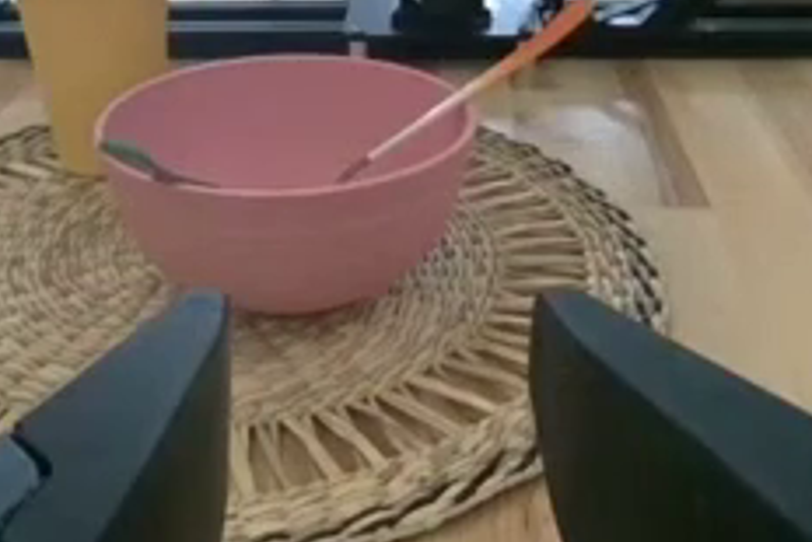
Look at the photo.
To centre the bowl at (257, 124) in a zoomed-in view, which direction should the image itself be dragged, left or right? Answer in JSON.
Answer: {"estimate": "right"}
If an object at the centre and the bowl at (257, 124) were listed from right to left, would the bowl at (257, 124) be listed after or before the centre object? Answer in JSON.
Answer: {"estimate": "after"}
